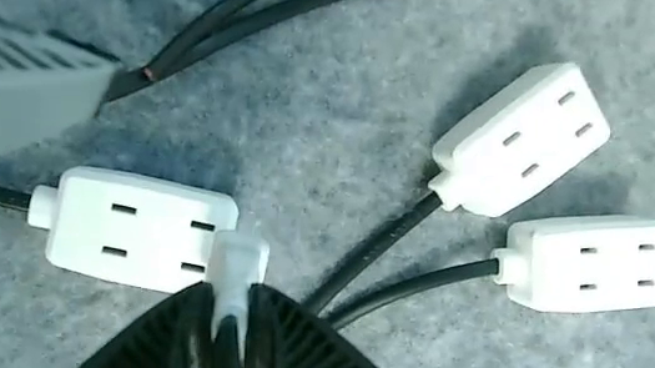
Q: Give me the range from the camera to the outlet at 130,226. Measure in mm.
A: 161mm.
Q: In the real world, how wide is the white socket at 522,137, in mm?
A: 34mm.
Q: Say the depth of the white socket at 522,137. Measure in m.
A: 0.179m.
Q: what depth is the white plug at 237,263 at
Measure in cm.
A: 14.0cm.
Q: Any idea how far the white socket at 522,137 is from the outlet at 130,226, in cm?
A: 12.4cm.
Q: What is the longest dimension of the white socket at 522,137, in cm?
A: 5.9cm.
